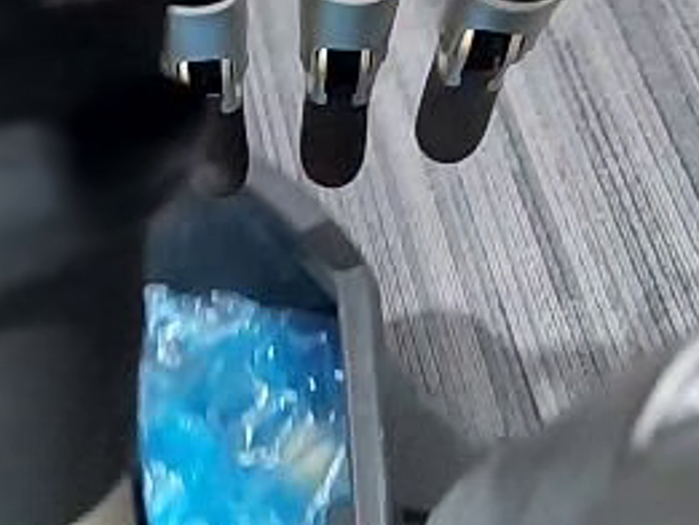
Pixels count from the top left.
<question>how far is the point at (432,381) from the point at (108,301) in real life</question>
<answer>around 21.8 inches</answer>
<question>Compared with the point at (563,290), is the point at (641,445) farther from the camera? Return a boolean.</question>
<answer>false</answer>
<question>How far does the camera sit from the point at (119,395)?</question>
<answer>around 2.6 inches</answer>
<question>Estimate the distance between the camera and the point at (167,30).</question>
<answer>around 2.4 inches</answer>
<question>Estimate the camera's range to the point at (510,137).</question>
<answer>around 25.4 inches</answer>
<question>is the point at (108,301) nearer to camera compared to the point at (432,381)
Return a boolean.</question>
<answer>true</answer>
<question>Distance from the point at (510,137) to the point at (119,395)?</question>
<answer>around 23.9 inches</answer>
